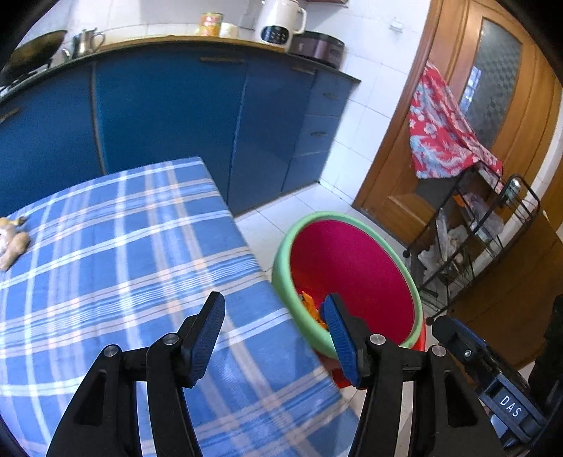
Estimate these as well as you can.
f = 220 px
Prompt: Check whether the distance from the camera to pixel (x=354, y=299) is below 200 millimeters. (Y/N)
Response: N

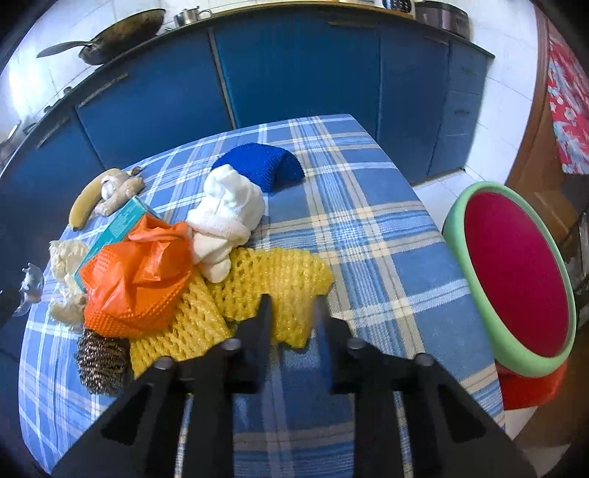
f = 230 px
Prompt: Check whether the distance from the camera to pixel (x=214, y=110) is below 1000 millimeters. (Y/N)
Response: Y

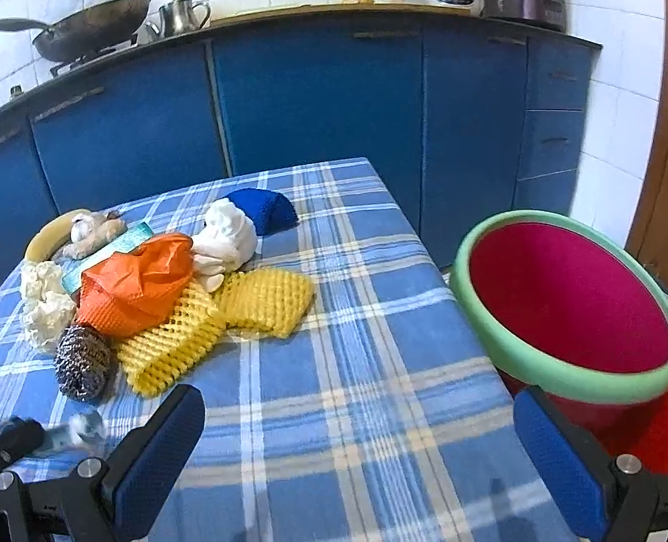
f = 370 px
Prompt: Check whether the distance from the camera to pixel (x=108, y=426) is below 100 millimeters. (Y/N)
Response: N

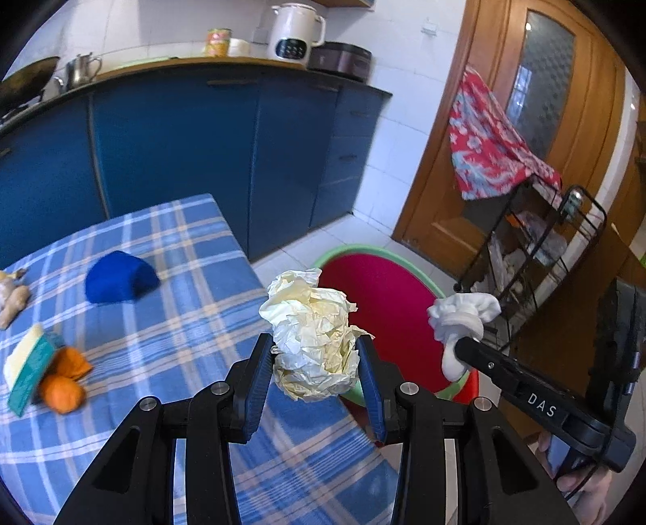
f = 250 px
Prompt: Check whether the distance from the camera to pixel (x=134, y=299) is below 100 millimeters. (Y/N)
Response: N

